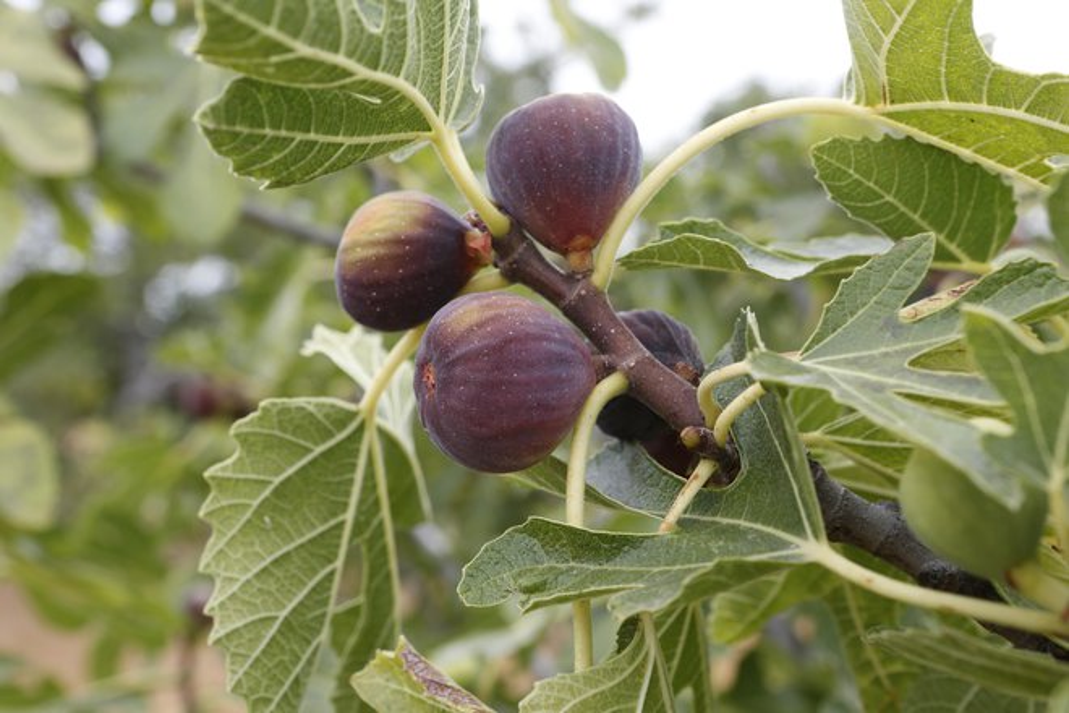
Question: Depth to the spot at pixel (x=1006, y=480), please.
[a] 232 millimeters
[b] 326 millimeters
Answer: [b] 326 millimeters

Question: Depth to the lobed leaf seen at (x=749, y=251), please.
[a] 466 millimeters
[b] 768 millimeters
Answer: [a] 466 millimeters

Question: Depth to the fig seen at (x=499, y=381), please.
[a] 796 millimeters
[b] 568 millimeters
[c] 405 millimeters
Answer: [c] 405 millimeters

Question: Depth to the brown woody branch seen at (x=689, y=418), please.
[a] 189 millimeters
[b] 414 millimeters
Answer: [b] 414 millimeters

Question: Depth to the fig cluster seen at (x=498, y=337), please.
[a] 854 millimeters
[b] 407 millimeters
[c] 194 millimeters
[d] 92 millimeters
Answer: [b] 407 millimeters

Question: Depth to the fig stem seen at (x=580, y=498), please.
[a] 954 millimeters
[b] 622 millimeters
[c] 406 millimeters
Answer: [c] 406 millimeters

